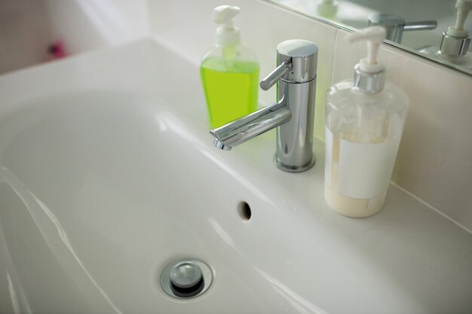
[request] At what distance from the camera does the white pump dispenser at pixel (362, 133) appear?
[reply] 71.4 cm.
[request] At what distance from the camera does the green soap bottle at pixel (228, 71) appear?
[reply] 85.2 cm.
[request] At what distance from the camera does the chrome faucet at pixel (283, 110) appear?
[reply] 78.2 cm.
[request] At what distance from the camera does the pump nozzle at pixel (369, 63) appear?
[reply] 68.7 cm.
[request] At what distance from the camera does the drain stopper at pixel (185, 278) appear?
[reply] 85.3 cm.
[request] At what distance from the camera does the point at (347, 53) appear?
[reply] 79.8 cm.
